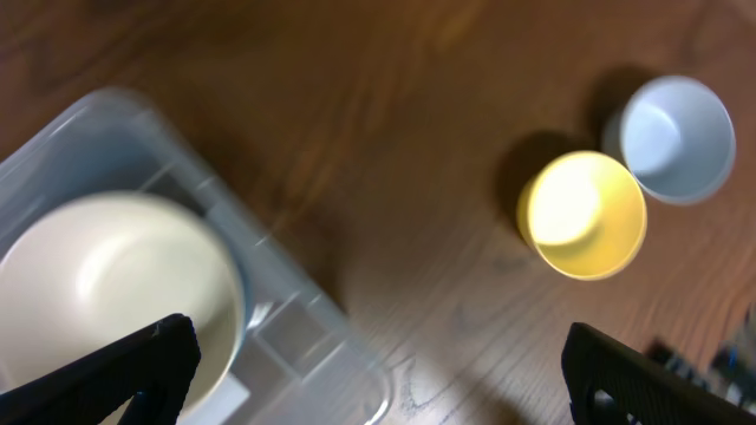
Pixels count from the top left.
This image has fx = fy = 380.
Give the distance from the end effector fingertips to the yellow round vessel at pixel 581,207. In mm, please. 378 millimeters
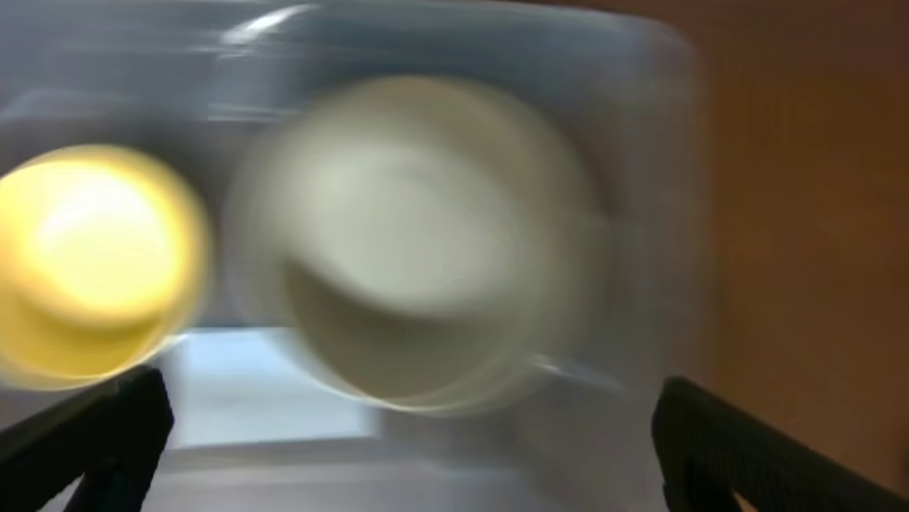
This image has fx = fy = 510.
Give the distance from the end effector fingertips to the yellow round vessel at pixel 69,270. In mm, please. 297 millimeters
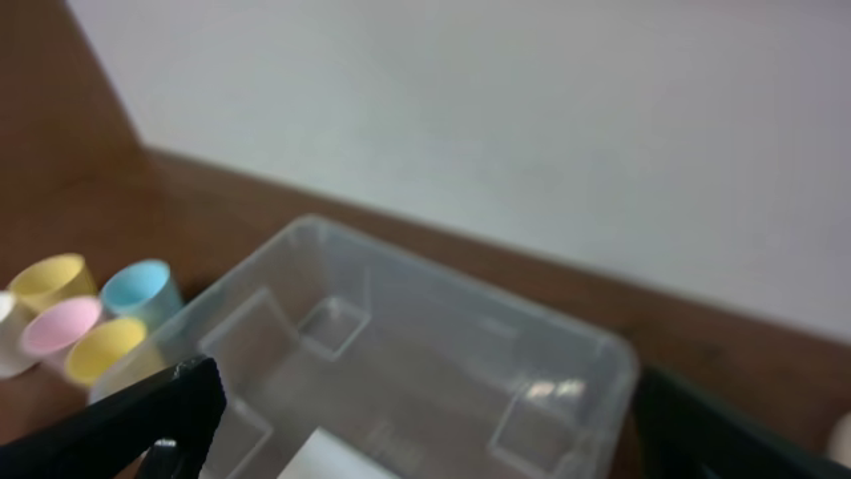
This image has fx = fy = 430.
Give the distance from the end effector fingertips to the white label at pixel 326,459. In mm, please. 398 millimeters
